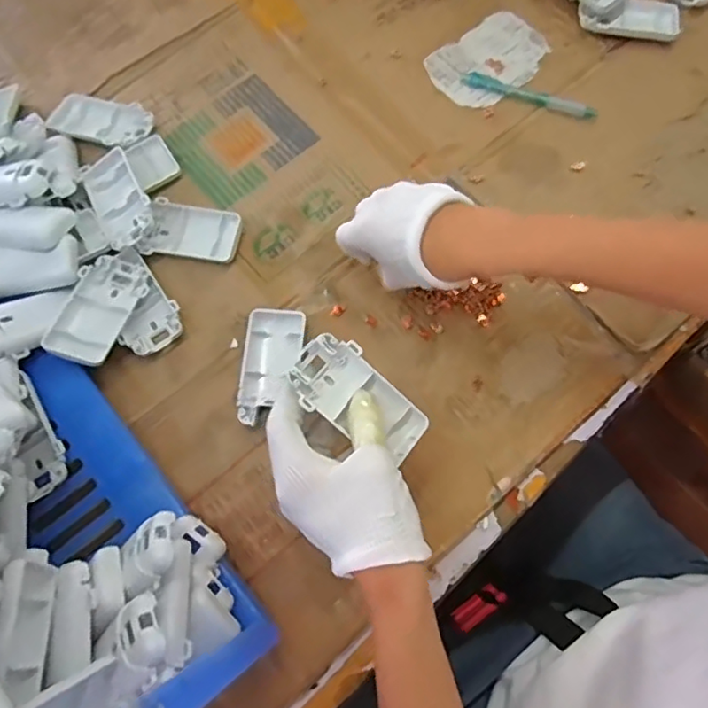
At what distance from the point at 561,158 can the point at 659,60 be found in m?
0.149

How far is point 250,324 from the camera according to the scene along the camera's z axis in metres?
0.486

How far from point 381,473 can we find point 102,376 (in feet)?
0.886

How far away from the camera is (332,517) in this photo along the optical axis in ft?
1.109

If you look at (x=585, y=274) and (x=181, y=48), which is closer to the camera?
(x=585, y=274)

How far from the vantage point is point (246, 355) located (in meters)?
0.481

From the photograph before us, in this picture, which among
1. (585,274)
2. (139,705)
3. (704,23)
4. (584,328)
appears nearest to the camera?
(139,705)

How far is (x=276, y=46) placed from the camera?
1.900ft

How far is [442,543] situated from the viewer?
0.433 meters

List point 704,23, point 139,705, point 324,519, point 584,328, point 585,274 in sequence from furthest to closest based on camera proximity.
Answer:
point 704,23
point 584,328
point 585,274
point 324,519
point 139,705

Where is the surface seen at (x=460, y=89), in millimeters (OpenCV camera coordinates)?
(103, -250, 542)

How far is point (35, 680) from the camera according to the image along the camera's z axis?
34.2cm

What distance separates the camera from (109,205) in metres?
0.518

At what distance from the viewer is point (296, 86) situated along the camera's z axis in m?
0.565

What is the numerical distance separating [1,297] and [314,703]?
0.384 m

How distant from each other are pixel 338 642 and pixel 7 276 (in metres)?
0.375

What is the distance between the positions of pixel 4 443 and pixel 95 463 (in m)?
0.105

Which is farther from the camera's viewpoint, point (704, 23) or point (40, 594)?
point (704, 23)

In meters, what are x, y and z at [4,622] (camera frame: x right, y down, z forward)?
(-0.172, 0.134, 0.314)

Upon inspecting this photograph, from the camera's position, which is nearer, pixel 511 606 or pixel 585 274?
pixel 585 274

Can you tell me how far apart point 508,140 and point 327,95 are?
0.580 ft

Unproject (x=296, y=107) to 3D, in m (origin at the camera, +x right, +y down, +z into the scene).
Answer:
(-0.051, -0.231, 0.557)

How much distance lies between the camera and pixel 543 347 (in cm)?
46.3
